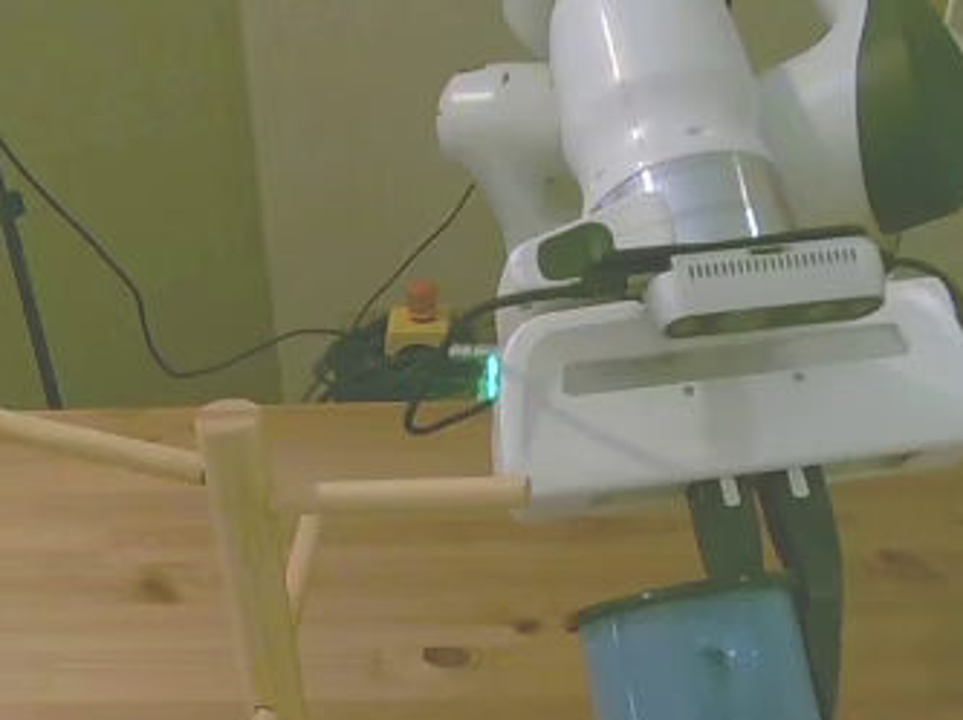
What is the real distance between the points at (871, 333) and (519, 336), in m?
0.14
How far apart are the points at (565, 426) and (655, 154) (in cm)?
11.8
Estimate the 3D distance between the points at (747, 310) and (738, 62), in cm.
11.2
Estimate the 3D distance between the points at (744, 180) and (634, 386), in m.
0.09
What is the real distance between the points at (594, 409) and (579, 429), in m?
0.01
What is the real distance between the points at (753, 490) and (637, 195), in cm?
12.4
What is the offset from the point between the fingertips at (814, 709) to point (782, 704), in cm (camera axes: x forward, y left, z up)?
0.6, 1.0, 0.1
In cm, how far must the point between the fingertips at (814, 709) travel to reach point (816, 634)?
2.8
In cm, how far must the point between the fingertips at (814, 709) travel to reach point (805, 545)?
6.1
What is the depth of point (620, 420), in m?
0.44
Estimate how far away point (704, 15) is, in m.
0.48
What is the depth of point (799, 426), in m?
0.44
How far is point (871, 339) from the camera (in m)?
0.45
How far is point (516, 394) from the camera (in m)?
0.43
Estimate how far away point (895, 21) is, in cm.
50.4
